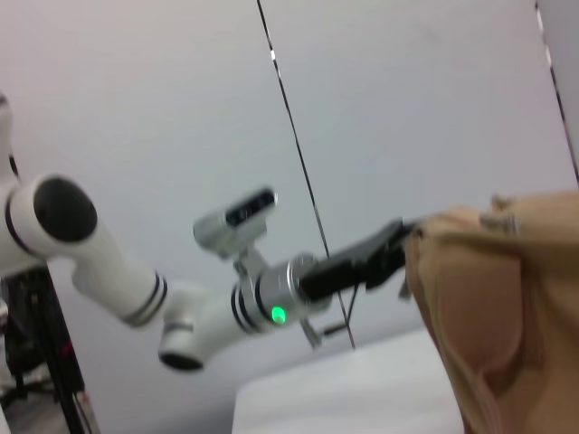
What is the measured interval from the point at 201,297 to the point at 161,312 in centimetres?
4.2

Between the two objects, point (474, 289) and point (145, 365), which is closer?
point (474, 289)

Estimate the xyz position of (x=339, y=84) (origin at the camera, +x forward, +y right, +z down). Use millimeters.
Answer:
(851, 68, -208)

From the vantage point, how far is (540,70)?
866 millimetres

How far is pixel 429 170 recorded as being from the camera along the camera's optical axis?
0.868 metres

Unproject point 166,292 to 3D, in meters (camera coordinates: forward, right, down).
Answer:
(0.554, -0.131, 0.075)

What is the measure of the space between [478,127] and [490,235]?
1.994ft

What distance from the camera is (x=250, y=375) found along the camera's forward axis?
846 mm

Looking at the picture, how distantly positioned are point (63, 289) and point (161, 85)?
0.338 m

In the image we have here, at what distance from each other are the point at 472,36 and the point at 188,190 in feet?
1.644

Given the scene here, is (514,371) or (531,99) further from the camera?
(531,99)

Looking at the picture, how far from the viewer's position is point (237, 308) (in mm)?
507

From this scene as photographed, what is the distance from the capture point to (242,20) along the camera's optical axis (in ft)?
2.737

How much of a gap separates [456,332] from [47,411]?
10.073 ft

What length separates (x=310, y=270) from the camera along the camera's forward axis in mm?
477

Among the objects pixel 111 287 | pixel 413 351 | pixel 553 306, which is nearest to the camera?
pixel 553 306

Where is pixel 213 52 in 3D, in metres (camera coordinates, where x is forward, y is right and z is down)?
(0.834, -0.125, -0.251)

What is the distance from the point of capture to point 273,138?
2.785ft

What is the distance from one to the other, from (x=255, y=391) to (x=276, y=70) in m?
0.479

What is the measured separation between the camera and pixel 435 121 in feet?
2.834

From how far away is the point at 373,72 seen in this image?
0.853 m

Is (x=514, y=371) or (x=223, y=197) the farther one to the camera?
(x=223, y=197)

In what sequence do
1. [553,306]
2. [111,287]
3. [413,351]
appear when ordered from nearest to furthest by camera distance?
[553,306], [111,287], [413,351]
